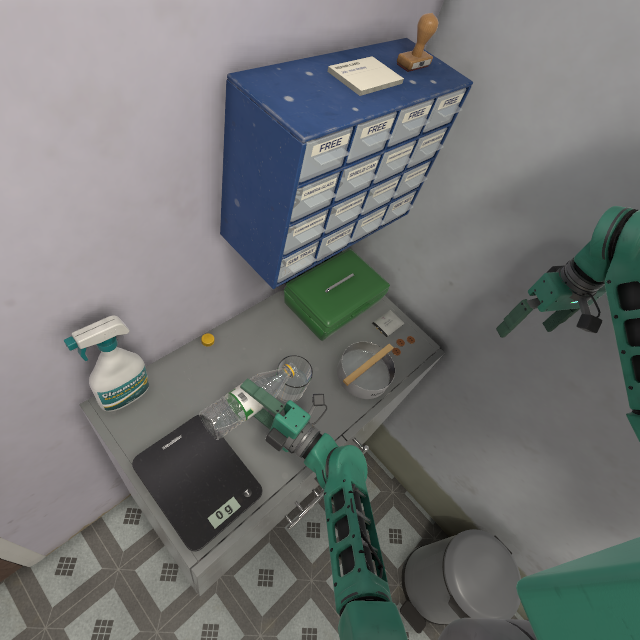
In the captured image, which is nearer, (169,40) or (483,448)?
(169,40)

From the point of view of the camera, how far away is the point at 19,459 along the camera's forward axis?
0.883 meters

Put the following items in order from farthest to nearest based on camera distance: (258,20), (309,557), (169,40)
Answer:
(309,557)
(258,20)
(169,40)

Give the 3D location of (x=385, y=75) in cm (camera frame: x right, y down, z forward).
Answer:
(10.1, -37.5, 65.6)

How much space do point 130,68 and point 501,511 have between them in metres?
1.494

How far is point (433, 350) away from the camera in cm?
117.7

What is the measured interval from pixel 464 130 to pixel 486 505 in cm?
116.6

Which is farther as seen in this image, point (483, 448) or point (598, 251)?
point (483, 448)

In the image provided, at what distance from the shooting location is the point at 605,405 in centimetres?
93.4

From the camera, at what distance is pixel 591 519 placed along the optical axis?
1116 mm

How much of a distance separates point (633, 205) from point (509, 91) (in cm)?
29.4

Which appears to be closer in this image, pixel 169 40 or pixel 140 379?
pixel 169 40

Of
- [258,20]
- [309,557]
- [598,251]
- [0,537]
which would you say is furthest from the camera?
[309,557]

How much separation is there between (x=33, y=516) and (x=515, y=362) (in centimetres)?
129.4

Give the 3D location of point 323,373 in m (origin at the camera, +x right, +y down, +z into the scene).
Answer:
(0.009, 0.133, 1.060)

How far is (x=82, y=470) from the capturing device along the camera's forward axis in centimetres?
112.0

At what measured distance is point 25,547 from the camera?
47.86 inches

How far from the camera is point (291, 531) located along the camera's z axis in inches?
62.01

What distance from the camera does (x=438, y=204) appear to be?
99.9cm

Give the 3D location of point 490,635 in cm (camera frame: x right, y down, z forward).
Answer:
(9.9, 18.3, 24.8)

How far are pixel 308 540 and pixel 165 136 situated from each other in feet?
4.788

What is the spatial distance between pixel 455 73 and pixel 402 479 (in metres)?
1.472

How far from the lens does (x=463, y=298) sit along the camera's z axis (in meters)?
1.076
